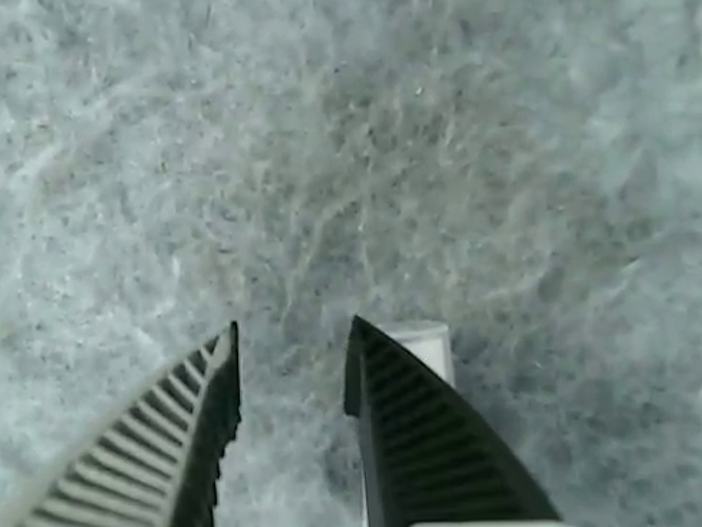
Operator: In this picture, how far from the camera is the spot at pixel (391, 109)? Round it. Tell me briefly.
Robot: About 13 centimeters.
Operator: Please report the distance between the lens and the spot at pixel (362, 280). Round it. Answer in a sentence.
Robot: Its depth is about 13 centimeters.
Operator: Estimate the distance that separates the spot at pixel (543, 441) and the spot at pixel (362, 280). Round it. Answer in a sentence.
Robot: They're about 5 centimeters apart.
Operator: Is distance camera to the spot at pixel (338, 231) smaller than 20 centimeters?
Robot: yes
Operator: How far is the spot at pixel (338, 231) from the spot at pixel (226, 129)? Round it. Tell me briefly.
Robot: Close to 3 centimeters.
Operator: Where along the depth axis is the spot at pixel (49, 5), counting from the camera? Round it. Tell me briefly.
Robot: Roughly 13 centimeters.
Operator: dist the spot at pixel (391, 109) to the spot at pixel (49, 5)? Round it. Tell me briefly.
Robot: Roughly 7 centimeters in a straight line.
